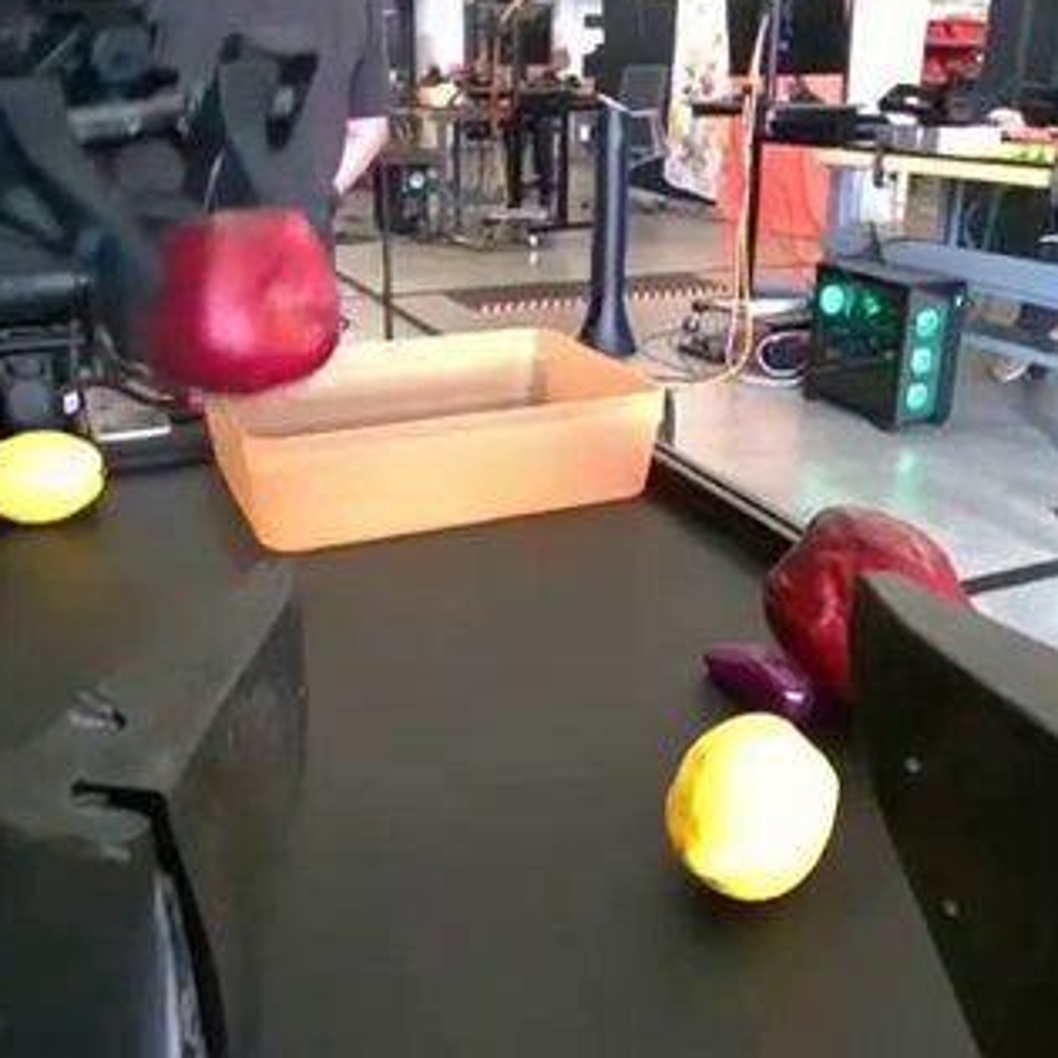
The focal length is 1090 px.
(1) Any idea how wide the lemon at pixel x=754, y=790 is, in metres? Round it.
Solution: About 0.05m
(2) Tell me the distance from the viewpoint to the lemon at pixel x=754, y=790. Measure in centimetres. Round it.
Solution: About 34cm
